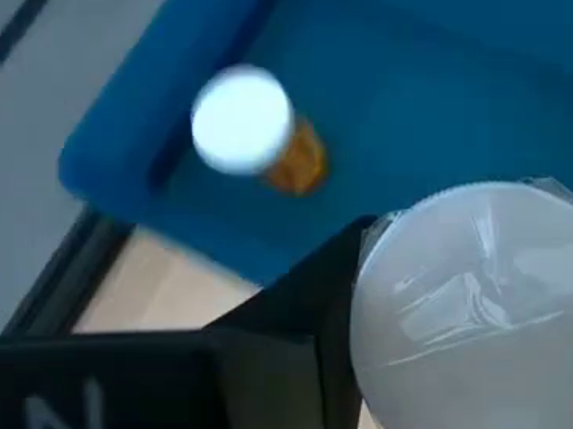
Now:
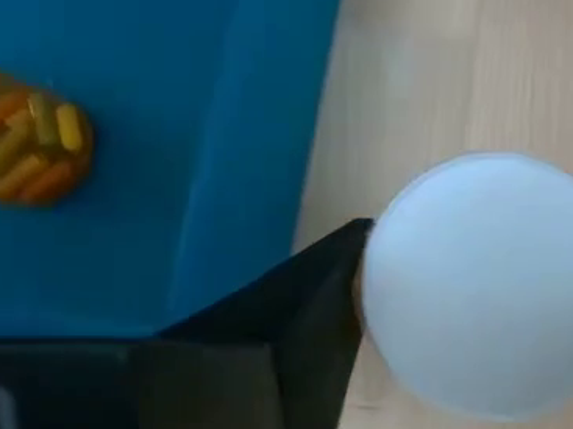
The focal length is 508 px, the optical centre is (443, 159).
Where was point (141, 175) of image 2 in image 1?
hidden
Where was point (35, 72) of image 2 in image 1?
[408, 154]
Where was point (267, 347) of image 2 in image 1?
on the gripper
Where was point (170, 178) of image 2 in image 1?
hidden
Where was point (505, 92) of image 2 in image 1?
out of view
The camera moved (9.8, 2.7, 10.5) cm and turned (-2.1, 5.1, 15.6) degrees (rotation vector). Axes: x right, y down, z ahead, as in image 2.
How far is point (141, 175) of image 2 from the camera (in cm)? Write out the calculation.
Same point in image 1: hidden, so can't triangulate
Estimated depth ≈ 16.4 cm
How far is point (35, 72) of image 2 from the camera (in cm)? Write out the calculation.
Same point in image 1: (408, 154)
Lens distortion: too large to triangulate
Estimated depth ≈ 17.6 cm
